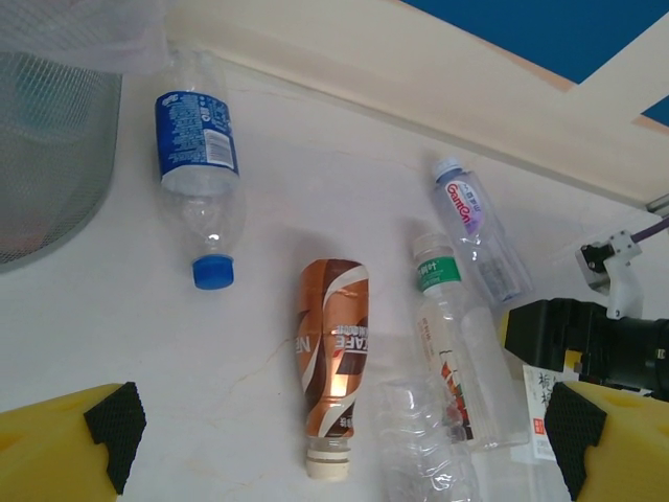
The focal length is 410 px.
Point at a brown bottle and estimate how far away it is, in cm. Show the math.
Location: (330, 342)
Endpoints: (331, 259), (331, 479)
Span in pixels = 479 - 259 = 220 px
Actual span ≈ 16.3 cm
Distance = focal length × actual span / span in pixels = 410 × 16.3 / 220 = 30.4 cm
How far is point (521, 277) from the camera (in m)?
0.44
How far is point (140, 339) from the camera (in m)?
0.31
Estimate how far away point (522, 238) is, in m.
0.55
